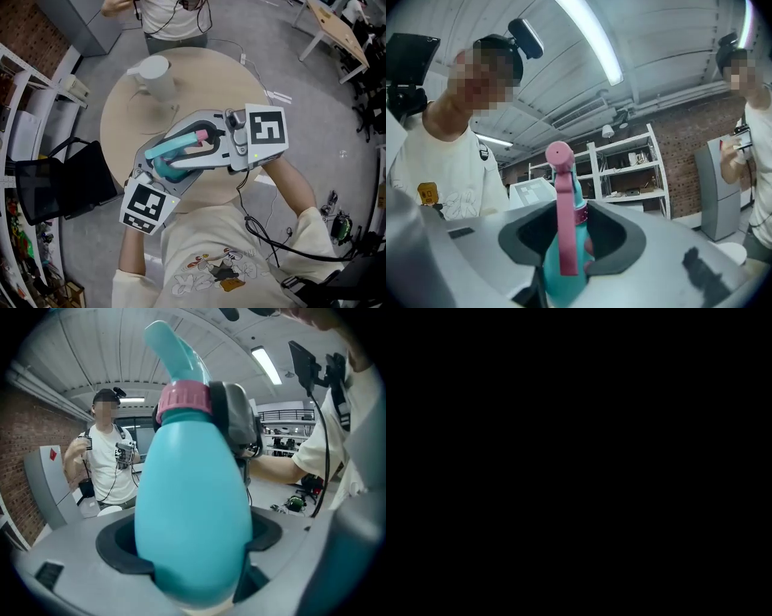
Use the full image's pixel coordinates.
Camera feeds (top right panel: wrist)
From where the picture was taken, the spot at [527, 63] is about 3.6 ft away.
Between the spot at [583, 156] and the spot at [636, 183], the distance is 4.1 ft.
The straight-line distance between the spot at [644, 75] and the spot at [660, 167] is 5.5 ft.
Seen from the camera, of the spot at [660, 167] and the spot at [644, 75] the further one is the spot at [644, 75].
